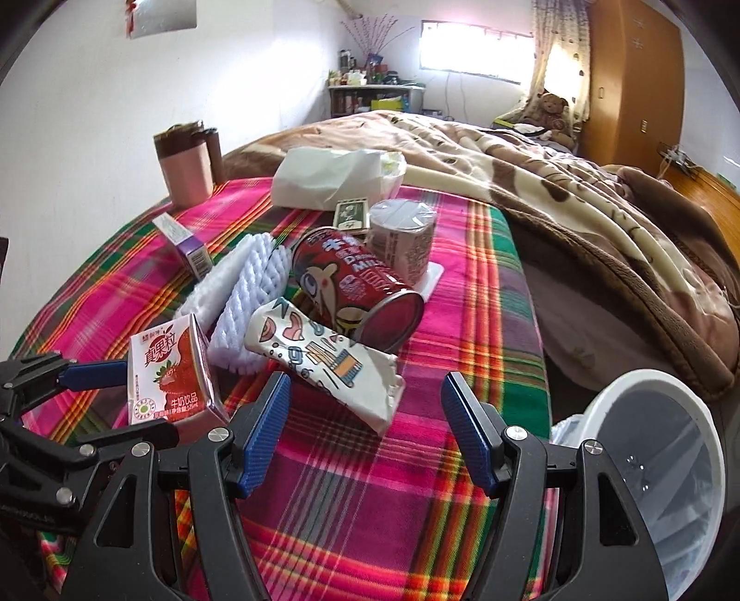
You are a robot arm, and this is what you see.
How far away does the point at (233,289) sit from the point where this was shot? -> The point at (233,289) sits 17.1 cm from the camera.
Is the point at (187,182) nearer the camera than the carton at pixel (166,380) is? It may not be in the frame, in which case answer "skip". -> no
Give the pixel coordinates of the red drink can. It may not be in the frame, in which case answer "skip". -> (355,291)
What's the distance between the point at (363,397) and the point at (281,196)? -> The point at (363,397) and the point at (281,196) are 25.9 cm apart.
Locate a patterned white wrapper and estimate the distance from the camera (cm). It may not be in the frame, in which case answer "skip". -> (323,364), 12.5 cm
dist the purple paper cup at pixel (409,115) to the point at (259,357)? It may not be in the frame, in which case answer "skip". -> skip
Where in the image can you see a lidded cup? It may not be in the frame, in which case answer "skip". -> (401,236)
